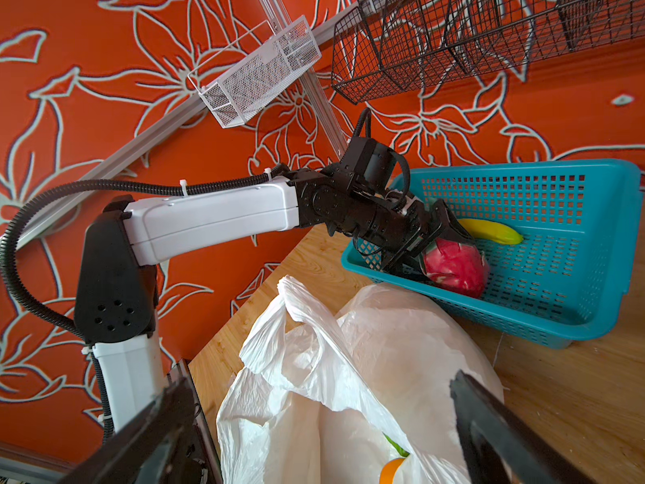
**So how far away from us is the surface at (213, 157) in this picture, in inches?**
It's 26.5 in away.

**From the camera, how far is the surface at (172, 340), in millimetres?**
That's 703 mm.

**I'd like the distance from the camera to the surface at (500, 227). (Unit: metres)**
0.462 m.

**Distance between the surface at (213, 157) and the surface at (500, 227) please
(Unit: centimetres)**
Somewhere around 64.1 cm.

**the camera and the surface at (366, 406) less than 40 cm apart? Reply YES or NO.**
YES

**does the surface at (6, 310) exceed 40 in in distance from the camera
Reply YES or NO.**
NO

